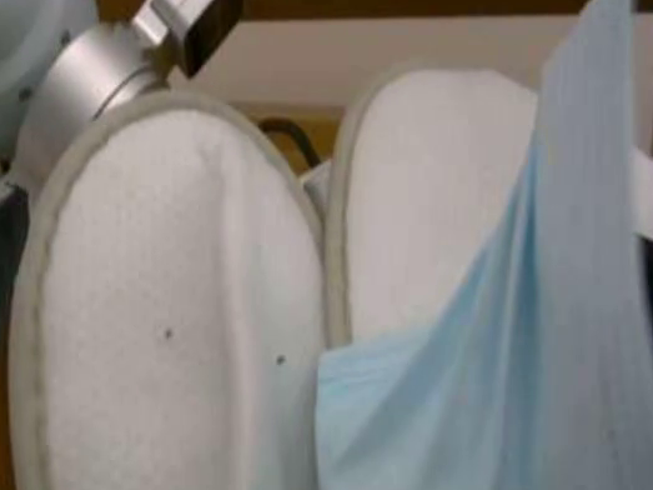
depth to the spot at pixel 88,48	26.4 centimetres.
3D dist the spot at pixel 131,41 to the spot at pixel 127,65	1.2 centimetres.
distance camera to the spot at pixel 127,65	27.1 centimetres.
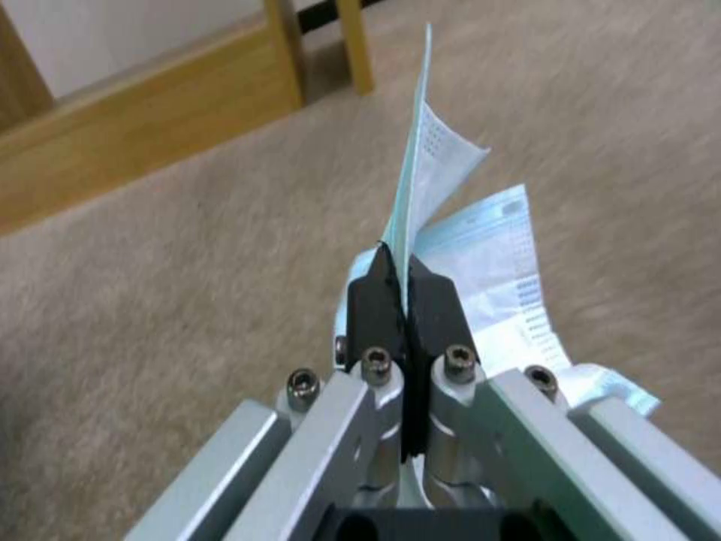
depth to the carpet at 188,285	29.0 centimetres.
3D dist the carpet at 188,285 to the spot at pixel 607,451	28.8 centimetres.
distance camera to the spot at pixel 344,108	47.4 centimetres.
